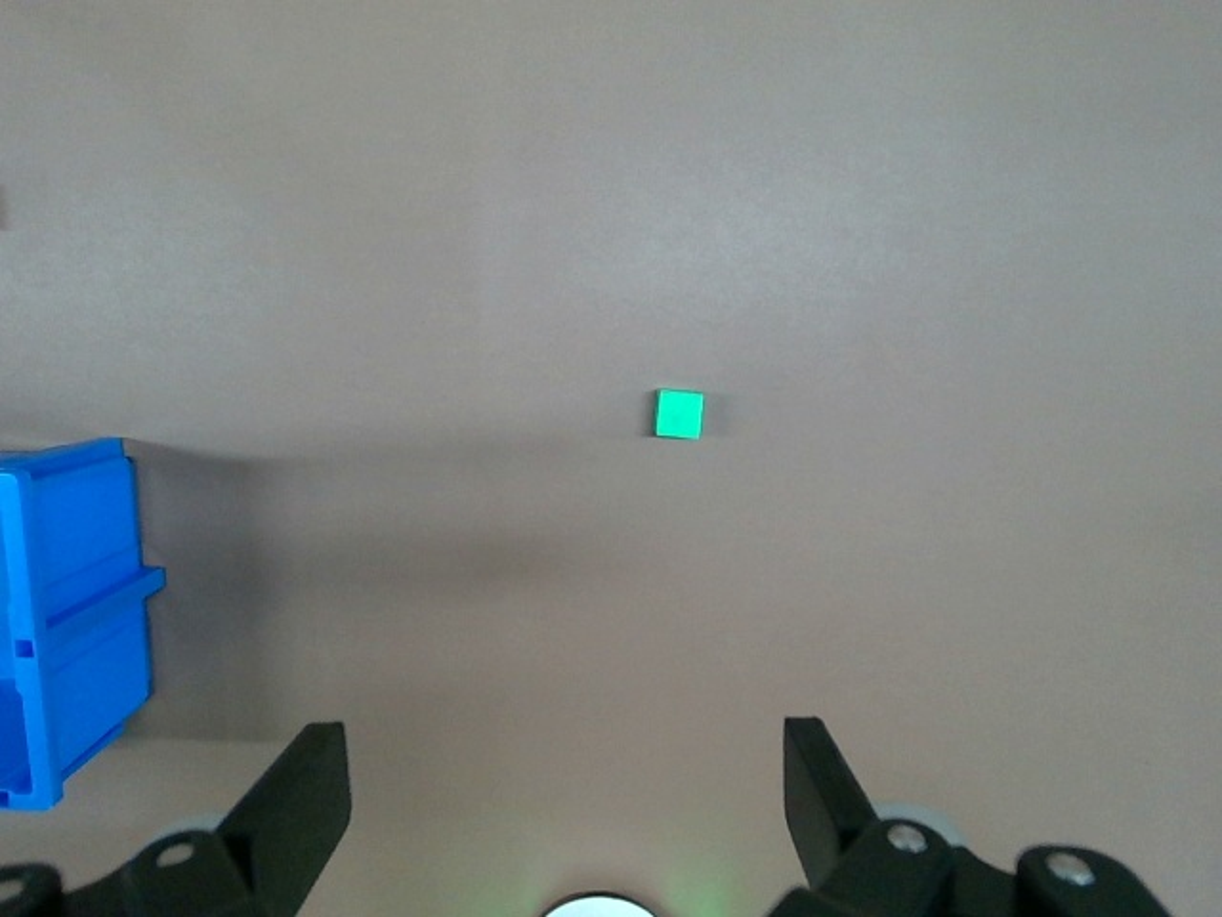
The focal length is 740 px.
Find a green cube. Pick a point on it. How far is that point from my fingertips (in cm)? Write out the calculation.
Where the fingertips would meet: at (567, 730), depth ≈ 16.4 cm
Green cube: at (680, 409), depth ≈ 59.2 cm
Ahead = object depth - fingertip depth = 59.2 - 16.4 = 42.8 cm
Right of the fingertips ≈ 6.3 cm
Down from the fingertips ≈ -10.1 cm
Straight-line distance = sqrt(ahead^2 + right^2 + down^2) = sqrt(42.8^2 + 6.3^2 + (-10.1)^2) = 44.4 cm
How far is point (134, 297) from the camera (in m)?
0.609
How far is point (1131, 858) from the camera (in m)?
0.701
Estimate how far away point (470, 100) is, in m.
0.579
